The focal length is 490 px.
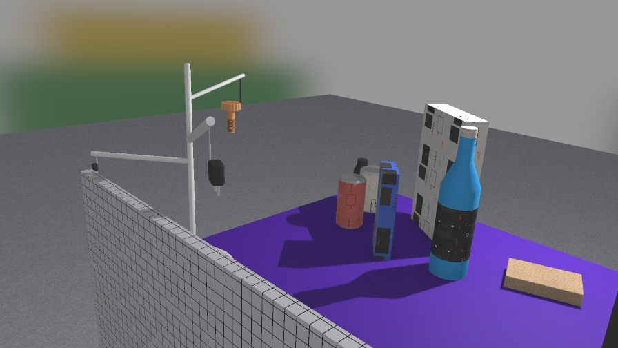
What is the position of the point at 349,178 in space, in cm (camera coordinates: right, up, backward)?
(9.5, -1.1, -115.0)

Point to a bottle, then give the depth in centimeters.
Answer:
[456, 212], 92.3 centimeters

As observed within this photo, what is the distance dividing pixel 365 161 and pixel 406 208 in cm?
17.0

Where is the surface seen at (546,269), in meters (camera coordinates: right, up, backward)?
(0.475, -0.191, -0.975)

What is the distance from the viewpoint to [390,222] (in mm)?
1005

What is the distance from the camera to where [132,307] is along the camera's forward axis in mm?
819

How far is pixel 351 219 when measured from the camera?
1.160 metres

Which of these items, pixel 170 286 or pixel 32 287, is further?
pixel 32 287

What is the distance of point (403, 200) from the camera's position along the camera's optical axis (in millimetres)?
1366

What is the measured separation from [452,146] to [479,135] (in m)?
0.062

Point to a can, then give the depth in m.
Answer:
(350, 201), 1.145 m

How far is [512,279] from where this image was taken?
941 mm

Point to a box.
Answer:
(544,282)

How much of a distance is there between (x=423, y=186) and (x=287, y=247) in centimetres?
36.2

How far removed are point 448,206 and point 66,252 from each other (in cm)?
217.3

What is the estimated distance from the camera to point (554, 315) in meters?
0.870

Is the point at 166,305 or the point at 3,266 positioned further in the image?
the point at 3,266

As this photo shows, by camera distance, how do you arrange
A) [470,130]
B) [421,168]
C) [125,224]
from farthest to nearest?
[421,168] > [470,130] > [125,224]

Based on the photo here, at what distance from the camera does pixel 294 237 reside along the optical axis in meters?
1.114

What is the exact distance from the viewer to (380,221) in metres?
1.007

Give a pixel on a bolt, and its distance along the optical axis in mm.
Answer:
(230,113), 956 mm
